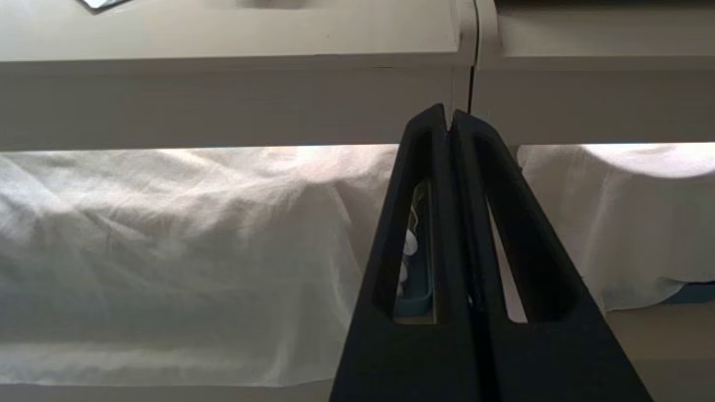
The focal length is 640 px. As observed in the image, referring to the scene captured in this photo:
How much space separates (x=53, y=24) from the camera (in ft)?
1.849

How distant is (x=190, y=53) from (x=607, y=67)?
0.339 meters

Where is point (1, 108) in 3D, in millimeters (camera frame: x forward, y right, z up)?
(561, -305, 80)

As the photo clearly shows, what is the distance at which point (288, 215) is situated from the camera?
0.817m

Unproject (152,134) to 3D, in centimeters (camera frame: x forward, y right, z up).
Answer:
(57.7, -18.2, 6.0)

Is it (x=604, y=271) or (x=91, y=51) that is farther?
(x=604, y=271)

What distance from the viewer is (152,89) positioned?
21.20 inches

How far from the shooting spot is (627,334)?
88.2cm

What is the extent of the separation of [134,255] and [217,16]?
1.351 feet

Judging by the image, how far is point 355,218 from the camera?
82.3cm

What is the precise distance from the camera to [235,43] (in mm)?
528

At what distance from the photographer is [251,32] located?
21.23 inches

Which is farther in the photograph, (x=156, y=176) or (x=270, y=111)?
(x=156, y=176)

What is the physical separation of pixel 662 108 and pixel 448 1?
0.692 ft

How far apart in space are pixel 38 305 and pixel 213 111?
0.523 m

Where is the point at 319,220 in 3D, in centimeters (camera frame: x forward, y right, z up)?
(81.5, -4.8, -2.3)

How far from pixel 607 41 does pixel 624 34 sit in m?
0.020

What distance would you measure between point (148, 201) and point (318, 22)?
1.373ft

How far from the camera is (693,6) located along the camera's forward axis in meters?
0.541

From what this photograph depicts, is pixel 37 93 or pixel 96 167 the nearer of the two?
pixel 37 93

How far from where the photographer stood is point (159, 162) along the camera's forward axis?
874mm
